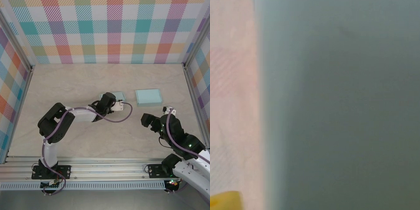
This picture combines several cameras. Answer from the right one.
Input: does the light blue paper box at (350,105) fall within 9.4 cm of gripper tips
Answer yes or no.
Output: yes
